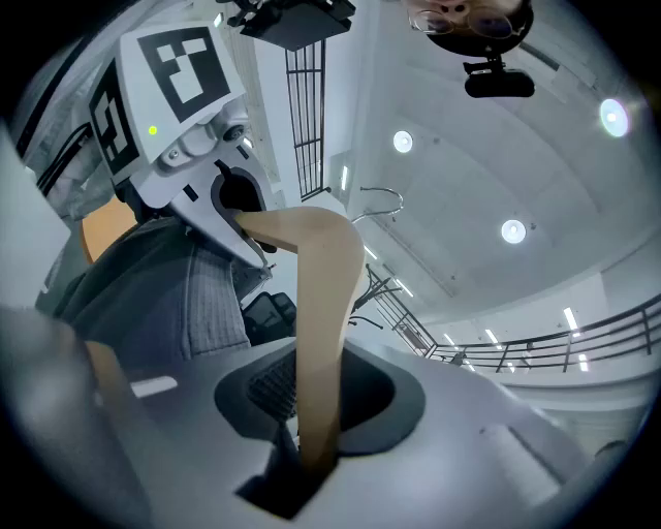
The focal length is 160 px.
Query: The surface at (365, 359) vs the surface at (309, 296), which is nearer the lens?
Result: the surface at (365, 359)
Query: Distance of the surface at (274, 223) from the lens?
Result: ~0.121 metres
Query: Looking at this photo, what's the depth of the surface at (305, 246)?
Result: ~0.109 metres
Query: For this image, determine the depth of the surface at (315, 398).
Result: ~0.075 metres
